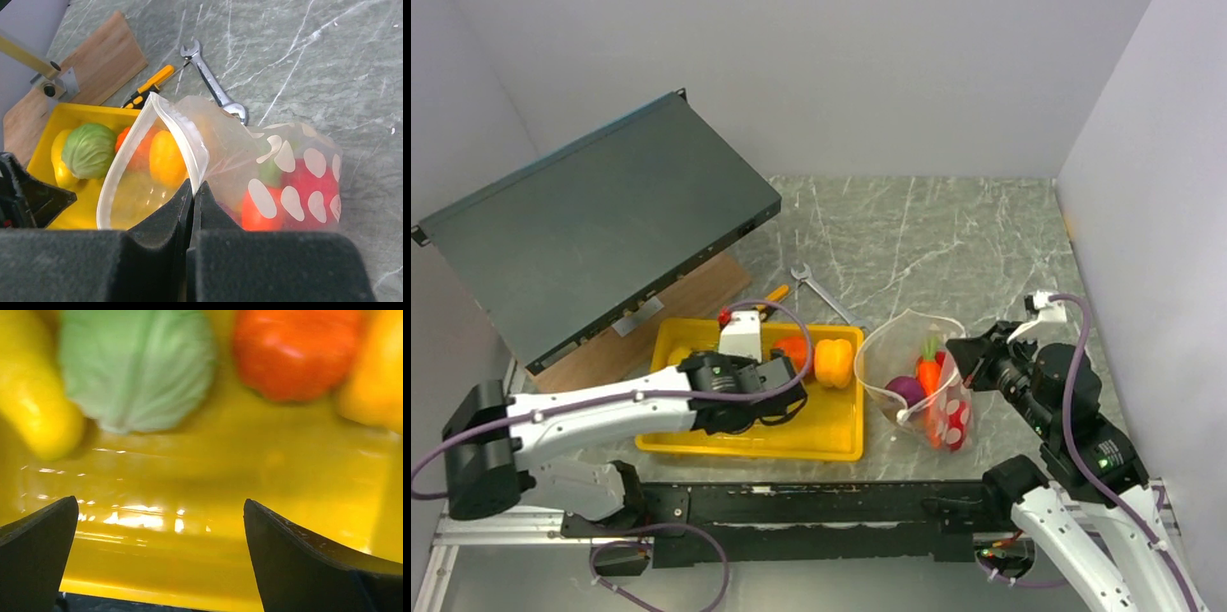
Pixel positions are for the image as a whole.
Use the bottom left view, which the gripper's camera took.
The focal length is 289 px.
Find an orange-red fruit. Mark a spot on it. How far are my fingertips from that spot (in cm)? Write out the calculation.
Where the fingertips would meet: at (160, 505), depth ≈ 14.9 cm
Orange-red fruit: at (296, 350), depth ≈ 16.5 cm
Ahead = object depth − fingertip depth = 16.5 − 14.9 = 1.6 cm
Right of the fingertips ≈ 7.9 cm
Down from the fingertips ≈ -8.8 cm
Straight-line distance = √(ahead² + right² + down²) = √(1.6² + 7.9² + (-8.8)²) = 11.9 cm
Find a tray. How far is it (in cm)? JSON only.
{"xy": [190, 476], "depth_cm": 24.6}
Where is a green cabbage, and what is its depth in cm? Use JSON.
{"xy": [137, 366], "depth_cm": 15.4}
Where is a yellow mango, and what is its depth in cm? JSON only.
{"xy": [20, 383], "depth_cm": 18.7}
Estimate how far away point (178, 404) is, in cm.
17.0
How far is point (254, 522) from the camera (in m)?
0.130
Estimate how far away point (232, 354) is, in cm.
18.4
